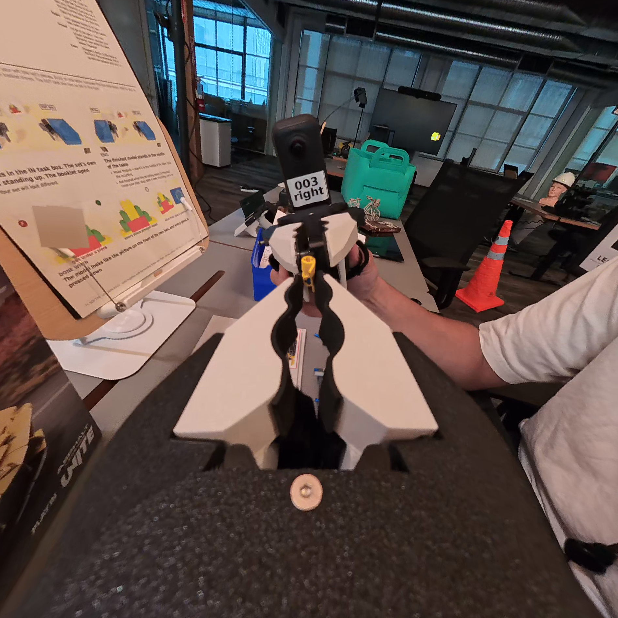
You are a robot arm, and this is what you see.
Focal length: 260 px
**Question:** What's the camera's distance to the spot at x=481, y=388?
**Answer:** The depth is 44.3 cm.

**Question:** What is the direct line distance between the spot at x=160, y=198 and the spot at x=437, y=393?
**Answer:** Around 48.1 cm.

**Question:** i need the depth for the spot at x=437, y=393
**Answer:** About 7.3 cm.

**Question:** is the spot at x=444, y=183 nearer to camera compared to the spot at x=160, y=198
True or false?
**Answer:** false

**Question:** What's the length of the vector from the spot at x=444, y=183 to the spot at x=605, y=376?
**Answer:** Somewhere around 132.9 cm.

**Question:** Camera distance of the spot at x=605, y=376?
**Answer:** I'd estimate 31.1 cm.

